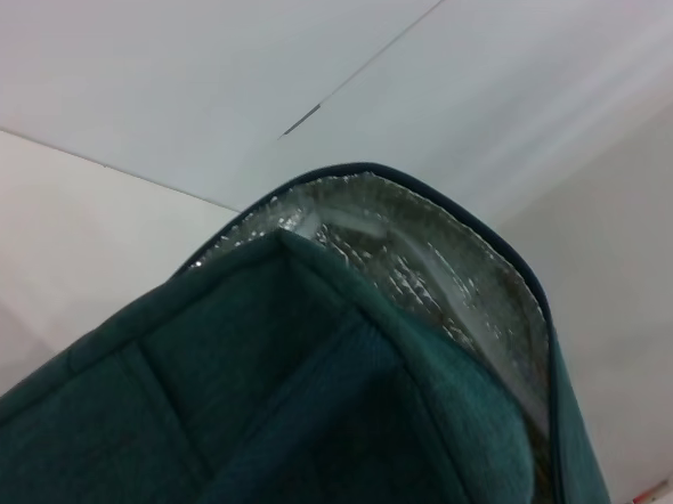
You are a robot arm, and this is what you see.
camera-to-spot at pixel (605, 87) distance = 1080mm
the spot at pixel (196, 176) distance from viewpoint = 622mm
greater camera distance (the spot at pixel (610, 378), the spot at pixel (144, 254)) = the spot at pixel (610, 378)
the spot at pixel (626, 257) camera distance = 1540mm
